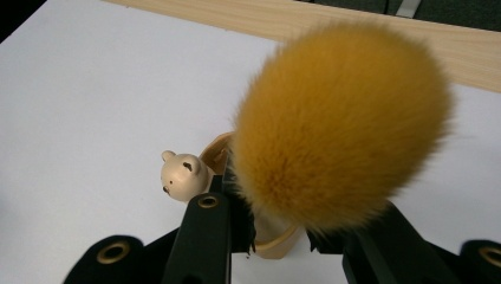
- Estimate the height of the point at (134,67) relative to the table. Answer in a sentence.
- It's 0.0 centimetres up.
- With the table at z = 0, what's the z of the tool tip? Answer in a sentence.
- The drop is 11.8 centimetres.
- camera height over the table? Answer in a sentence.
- It's 22.1 centimetres up.
